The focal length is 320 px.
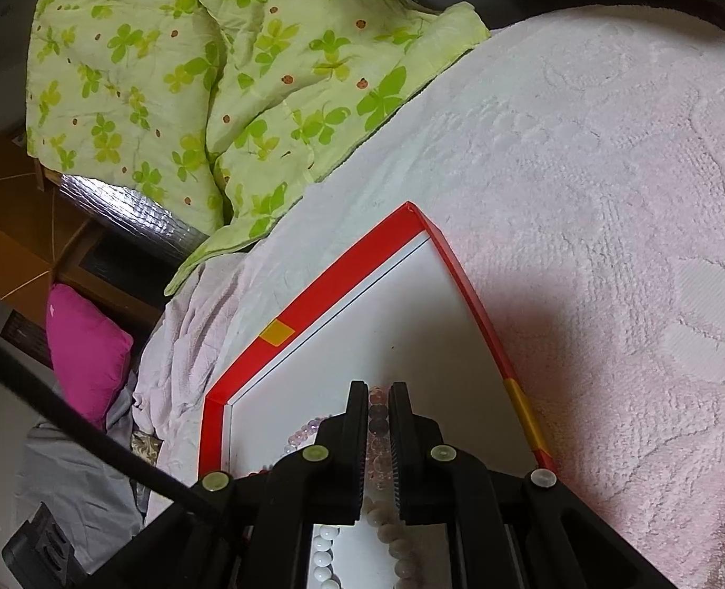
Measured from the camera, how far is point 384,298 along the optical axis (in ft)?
0.619

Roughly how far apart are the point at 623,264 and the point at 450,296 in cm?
8.5

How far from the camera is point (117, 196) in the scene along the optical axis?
2.391 ft

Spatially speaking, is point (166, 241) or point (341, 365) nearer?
point (341, 365)

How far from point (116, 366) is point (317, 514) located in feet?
2.730

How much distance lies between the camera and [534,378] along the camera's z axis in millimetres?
113

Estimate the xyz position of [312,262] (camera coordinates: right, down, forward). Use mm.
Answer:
(-48, -30, 308)

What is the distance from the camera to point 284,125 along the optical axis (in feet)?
1.694

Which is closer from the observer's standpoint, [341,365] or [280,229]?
[341,365]

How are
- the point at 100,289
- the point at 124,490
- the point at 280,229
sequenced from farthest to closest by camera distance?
the point at 100,289, the point at 124,490, the point at 280,229

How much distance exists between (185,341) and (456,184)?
1.430 feet

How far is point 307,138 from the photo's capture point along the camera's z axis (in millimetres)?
498

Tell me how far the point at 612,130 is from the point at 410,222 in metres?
0.137

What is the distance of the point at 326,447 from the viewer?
3.42 inches

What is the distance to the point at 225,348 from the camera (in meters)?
0.421

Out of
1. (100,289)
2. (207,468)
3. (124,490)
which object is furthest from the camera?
(100,289)

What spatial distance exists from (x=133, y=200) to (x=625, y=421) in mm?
1066

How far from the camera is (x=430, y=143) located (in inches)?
10.16

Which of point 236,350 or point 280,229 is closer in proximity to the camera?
point 236,350

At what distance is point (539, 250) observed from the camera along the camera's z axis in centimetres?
13.7

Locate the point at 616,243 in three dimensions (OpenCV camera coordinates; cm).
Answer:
(10.9, -2.3, 10.6)

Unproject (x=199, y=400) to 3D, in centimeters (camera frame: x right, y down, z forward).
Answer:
(-25.8, 16.5, 44.4)

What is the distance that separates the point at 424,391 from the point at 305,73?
551 millimetres
